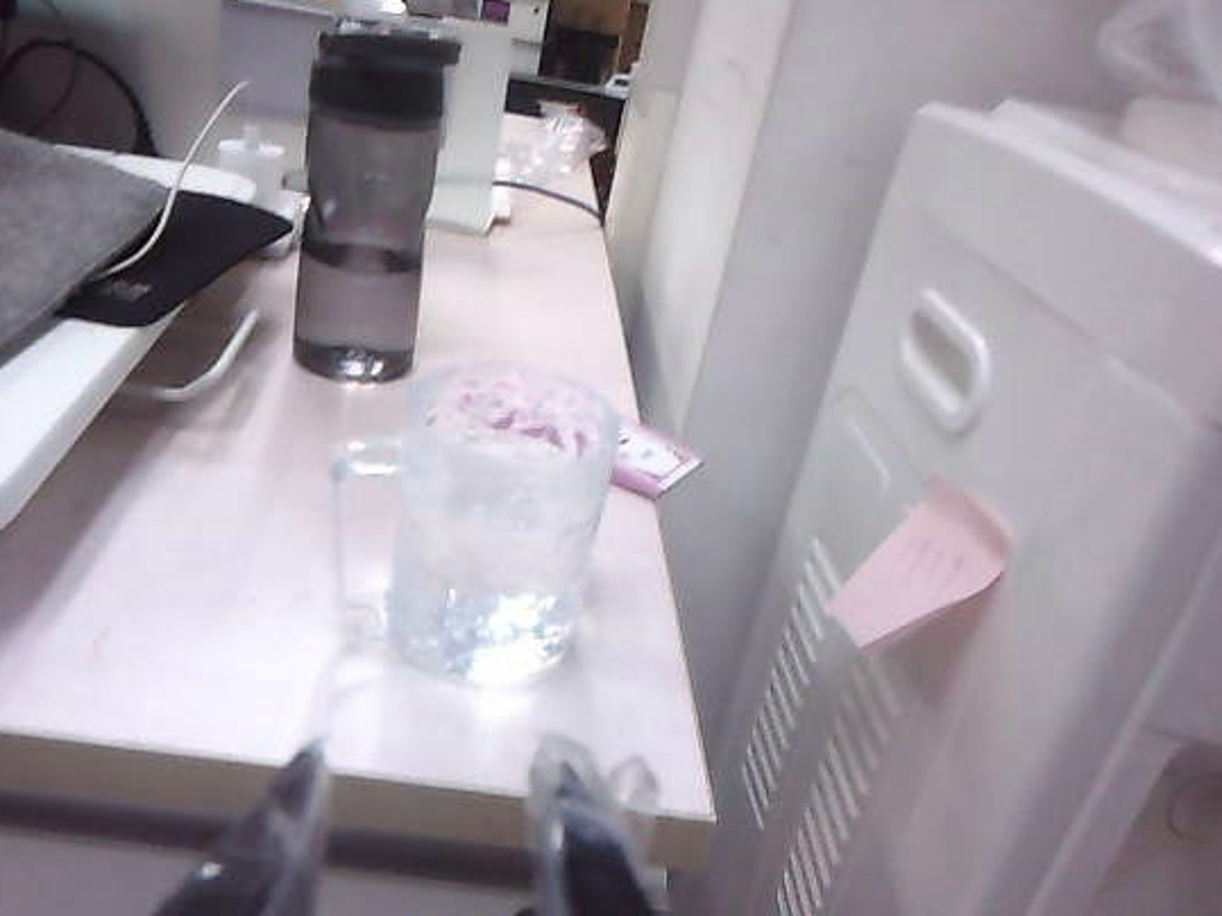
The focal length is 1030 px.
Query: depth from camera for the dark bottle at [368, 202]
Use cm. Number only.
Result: 54.1
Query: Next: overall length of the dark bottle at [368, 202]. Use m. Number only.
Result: 0.194
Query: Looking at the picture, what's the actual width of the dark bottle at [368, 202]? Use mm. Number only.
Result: 66
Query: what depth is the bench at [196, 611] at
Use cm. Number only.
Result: 38.7
